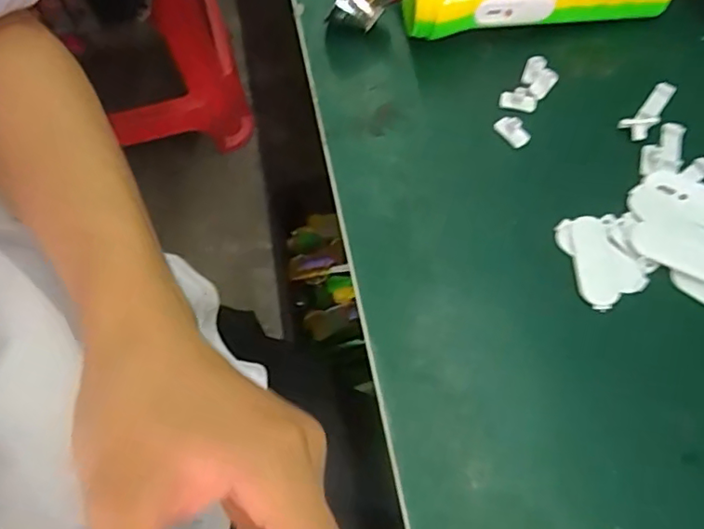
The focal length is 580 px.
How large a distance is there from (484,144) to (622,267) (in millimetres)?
101

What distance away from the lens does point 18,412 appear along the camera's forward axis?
29.8 centimetres

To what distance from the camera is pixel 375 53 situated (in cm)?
36.1

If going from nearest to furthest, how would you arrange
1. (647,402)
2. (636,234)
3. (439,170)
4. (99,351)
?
(99,351)
(647,402)
(636,234)
(439,170)

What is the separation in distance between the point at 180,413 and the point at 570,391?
174 millimetres

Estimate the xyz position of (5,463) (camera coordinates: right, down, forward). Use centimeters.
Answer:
(-16.4, 9.4, 29.1)

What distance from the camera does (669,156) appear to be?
0.999 ft

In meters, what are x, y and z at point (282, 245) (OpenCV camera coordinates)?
(-0.133, -0.041, 1.152)

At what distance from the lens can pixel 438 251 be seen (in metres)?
0.30

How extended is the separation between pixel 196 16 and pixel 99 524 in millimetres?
1076

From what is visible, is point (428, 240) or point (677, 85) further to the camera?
point (677, 85)

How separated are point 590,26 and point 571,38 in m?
0.01

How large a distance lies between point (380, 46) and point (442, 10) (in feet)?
0.16

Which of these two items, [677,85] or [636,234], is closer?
[636,234]

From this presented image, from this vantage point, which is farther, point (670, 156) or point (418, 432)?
point (670, 156)

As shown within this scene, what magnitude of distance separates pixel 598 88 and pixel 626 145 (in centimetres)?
4.0

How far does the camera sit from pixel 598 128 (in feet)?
1.05

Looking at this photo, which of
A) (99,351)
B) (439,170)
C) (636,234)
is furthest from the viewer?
(439,170)

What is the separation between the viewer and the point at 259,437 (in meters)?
0.19

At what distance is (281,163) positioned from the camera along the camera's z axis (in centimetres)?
127.7

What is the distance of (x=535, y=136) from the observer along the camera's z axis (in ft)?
1.06

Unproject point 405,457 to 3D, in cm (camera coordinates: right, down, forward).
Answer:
(2.5, 8.5, 25.9)

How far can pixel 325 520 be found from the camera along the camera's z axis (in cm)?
18.6
